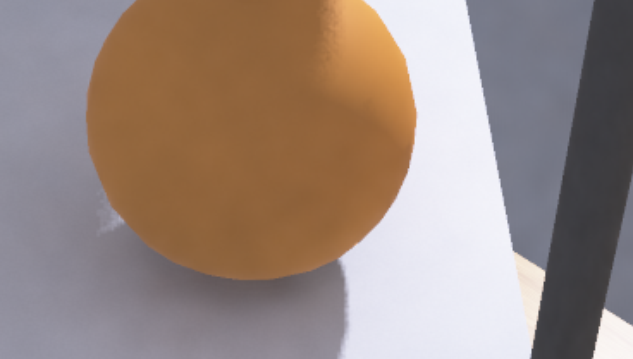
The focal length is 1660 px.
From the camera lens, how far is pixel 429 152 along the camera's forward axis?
18.17 inches

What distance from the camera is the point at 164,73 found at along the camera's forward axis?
0.376 metres

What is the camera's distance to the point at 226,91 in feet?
1.216

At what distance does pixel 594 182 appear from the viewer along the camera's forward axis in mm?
326

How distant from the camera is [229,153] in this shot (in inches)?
14.60
